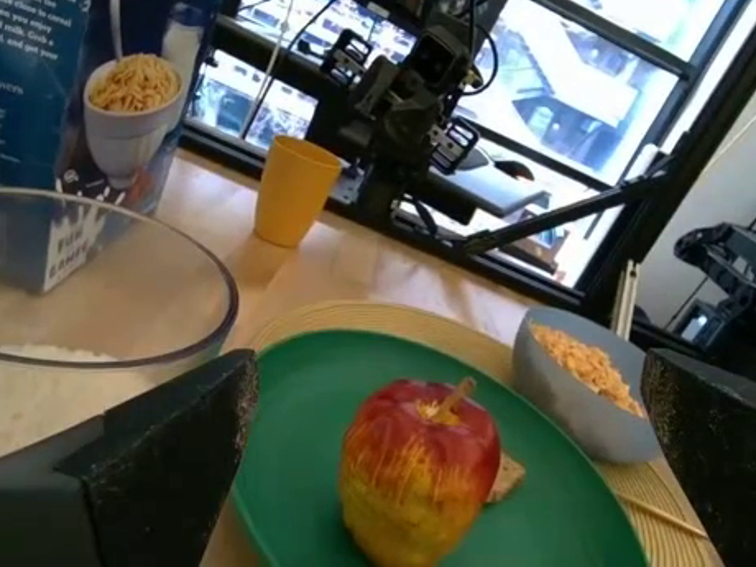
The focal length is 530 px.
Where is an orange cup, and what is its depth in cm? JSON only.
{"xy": [303, 166], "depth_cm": 53.5}
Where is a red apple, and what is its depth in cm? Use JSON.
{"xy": [419, 444], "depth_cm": 23.6}
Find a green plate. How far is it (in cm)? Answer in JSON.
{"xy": [559, 525], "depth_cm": 34.8}
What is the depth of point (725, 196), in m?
3.43
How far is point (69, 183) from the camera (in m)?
0.35
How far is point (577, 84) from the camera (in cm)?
325.0
